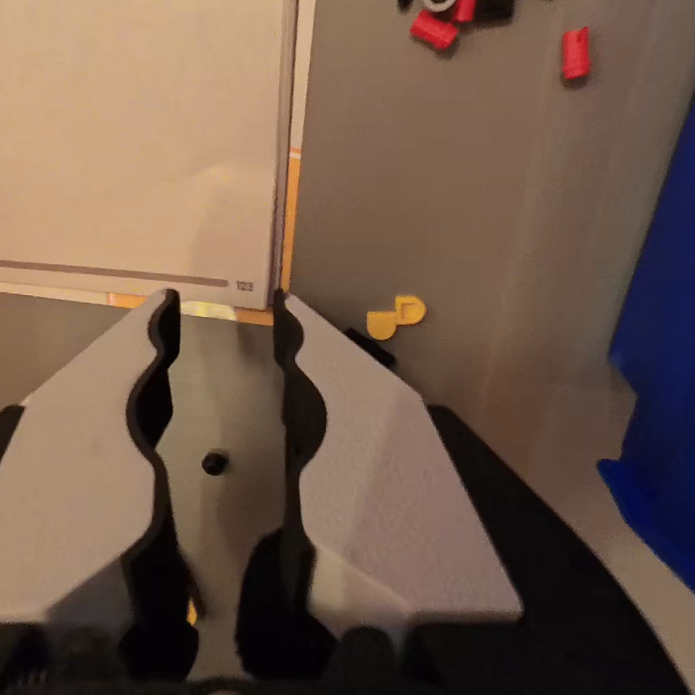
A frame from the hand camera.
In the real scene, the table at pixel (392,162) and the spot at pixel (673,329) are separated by 73 millimetres, point to point.
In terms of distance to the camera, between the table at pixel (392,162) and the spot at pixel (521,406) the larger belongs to the spot at pixel (521,406).
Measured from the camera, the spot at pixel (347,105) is 142 millimetres away.
